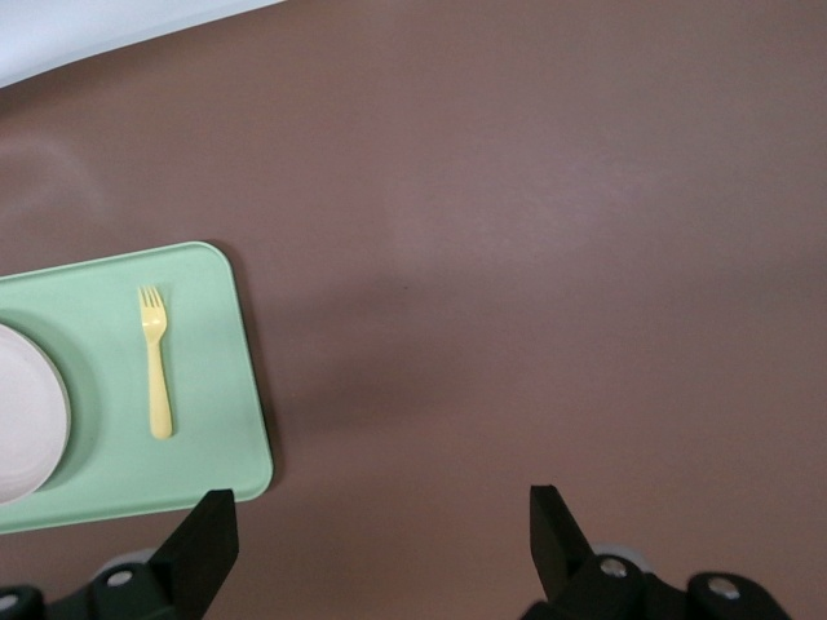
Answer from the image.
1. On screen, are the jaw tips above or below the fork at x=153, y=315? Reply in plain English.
In the frame, the jaw tips are below the fork at x=153, y=315.
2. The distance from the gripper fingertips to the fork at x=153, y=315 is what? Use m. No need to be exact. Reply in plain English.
The fork at x=153, y=315 sits 0.42 metres from the gripper's fingertips.
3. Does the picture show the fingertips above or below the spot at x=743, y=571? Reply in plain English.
The fingertips appear above the spot at x=743, y=571 in the picture.
